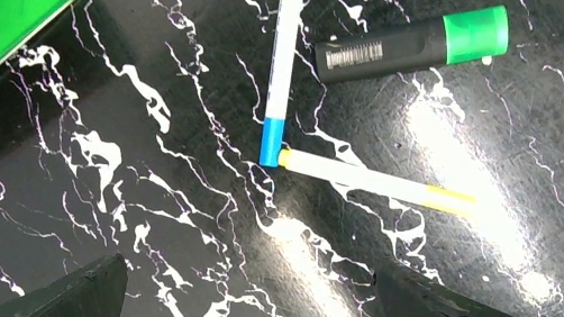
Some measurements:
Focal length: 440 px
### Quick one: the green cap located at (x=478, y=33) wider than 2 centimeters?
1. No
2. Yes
2

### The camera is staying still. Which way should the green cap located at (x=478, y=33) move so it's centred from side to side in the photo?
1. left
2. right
1

